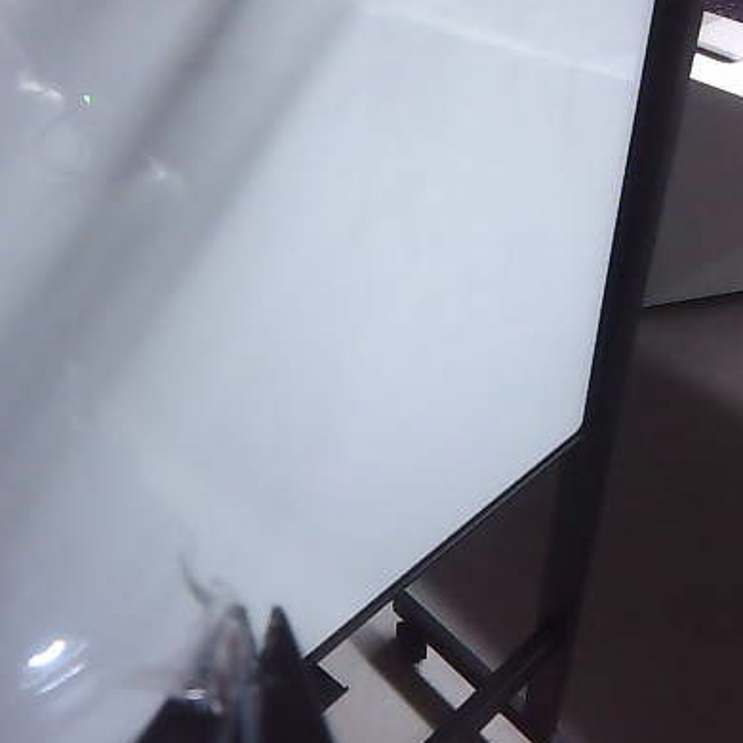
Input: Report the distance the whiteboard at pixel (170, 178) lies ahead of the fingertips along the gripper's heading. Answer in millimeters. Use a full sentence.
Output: Only counting the approach direction, the whiteboard at pixel (170, 178) is forward of the fingertip plane by 260 mm.
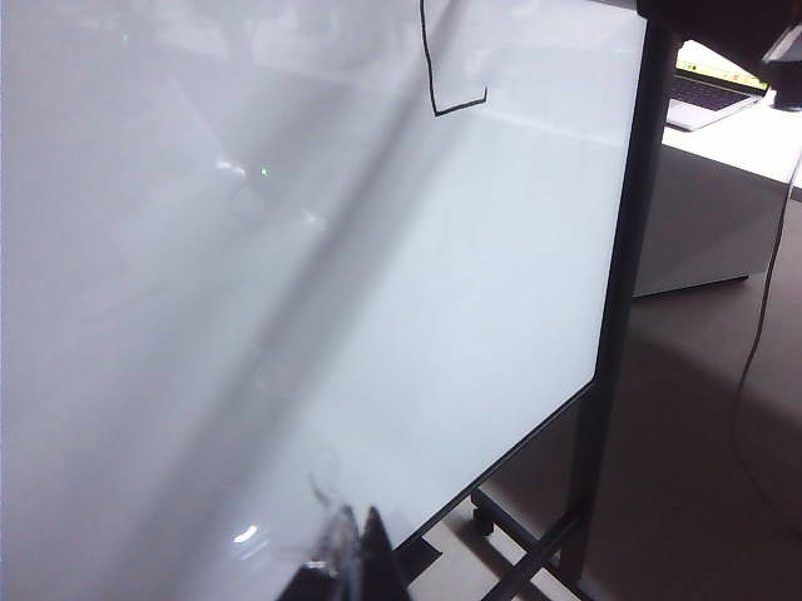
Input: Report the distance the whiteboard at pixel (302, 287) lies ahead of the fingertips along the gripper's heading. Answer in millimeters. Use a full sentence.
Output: Only counting the approach direction, the whiteboard at pixel (302, 287) is forward of the fingertip plane by 253 mm.
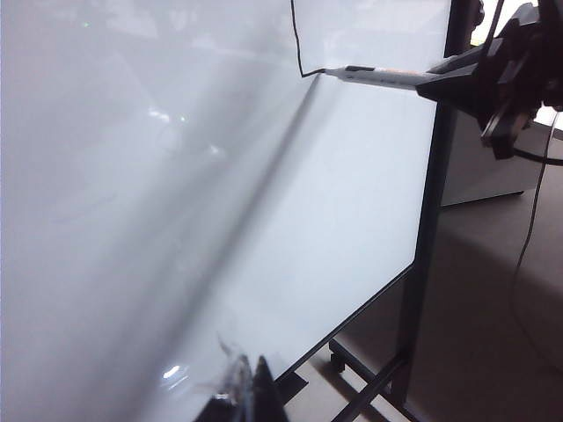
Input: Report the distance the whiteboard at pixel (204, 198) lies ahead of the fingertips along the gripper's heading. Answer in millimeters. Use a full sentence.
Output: Only counting the approach direction, the whiteboard at pixel (204, 198) is forward of the fingertip plane by 253 mm.
